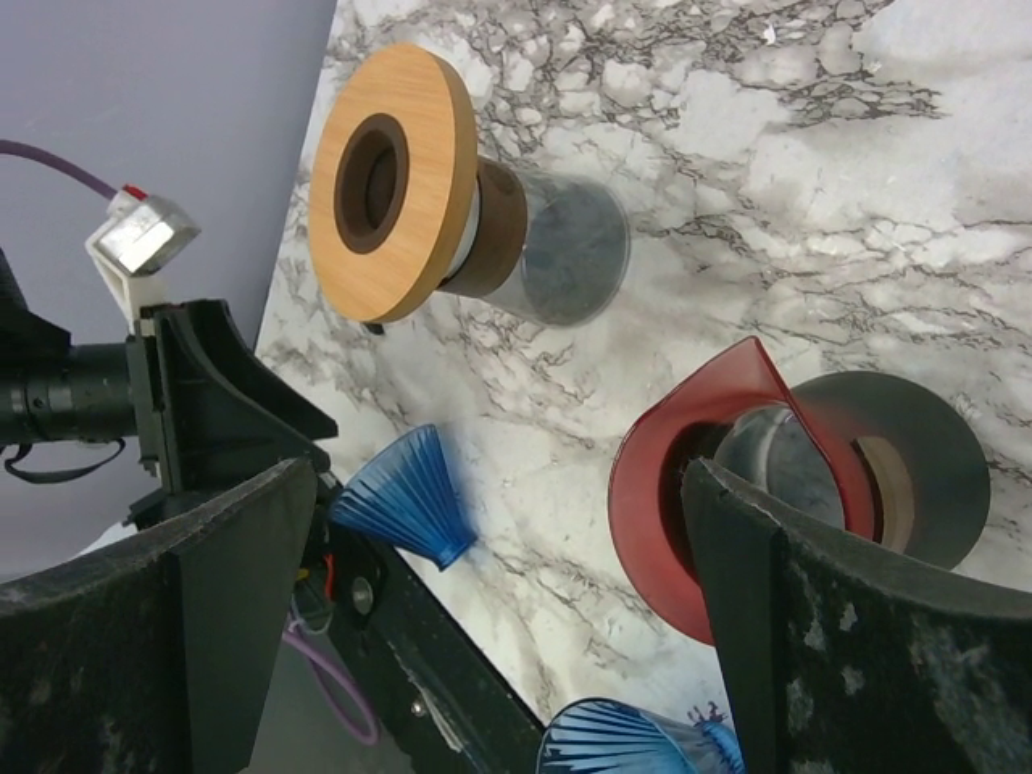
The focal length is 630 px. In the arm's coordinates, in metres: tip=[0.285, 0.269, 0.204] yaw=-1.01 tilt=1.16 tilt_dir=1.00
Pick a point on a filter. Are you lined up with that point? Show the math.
Filter: pixel (399, 500)
Spot straight below the gripper: (654, 468)
Offset right in the image ~ -0.244 m
Offset up in the image ~ -0.022 m
Image right, in the arm's axes = (cos(yaw), sin(yaw)) = (cos(-1.01), sin(-1.01)) = (0.532, -0.847)
Image up, in the arm's axes = (-sin(yaw), cos(yaw)) = (0.847, 0.532)
Move = offset right * image right + offset up * image up = -0.244 * (0.532, -0.847) + (-0.022) * (0.847, 0.532) = (-0.148, 0.195) m
Target = tip + move = (0.285, 0.269) + (-0.148, 0.195) = (0.137, 0.464) m
Distance to move = sqrt((-0.148)**2 + 0.195**2) = 0.245 m
Lined up (within 0.02 m)? 0.245 >= 0.02, so no
